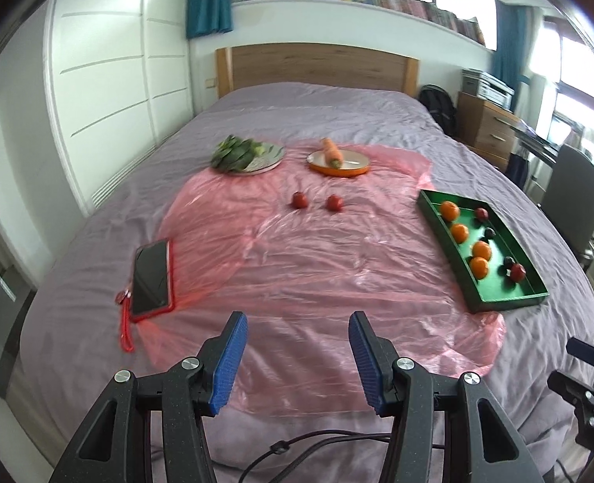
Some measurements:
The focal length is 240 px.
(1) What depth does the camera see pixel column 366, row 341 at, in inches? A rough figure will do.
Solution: 4
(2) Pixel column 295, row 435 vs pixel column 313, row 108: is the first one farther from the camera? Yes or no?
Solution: No.
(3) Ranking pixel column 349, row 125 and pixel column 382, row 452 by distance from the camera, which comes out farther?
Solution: pixel column 349, row 125
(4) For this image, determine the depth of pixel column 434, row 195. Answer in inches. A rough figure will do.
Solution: 19
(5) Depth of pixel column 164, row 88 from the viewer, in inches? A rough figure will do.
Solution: 47
